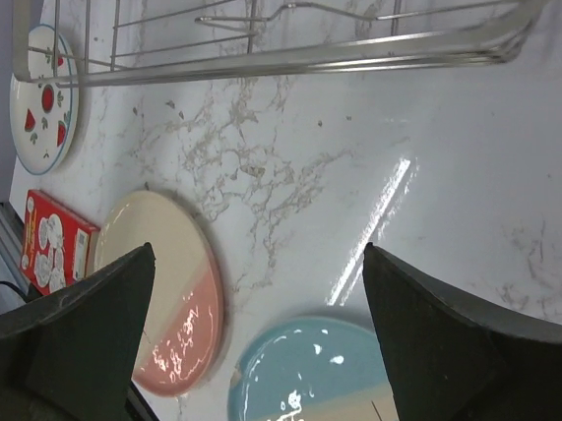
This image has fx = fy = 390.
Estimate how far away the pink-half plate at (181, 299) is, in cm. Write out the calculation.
Real size ≈ 20.6 cm
Edge pixels: (130, 193), (196, 382)
Size in the image = √((196 - 130)² + (382 - 193)²) = 200 px
Depth = focal length × real size / size in the image = 390 × 20.6 / 200 = 40.2 cm
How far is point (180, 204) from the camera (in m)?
0.380
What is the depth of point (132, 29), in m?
0.422
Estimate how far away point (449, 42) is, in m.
0.225
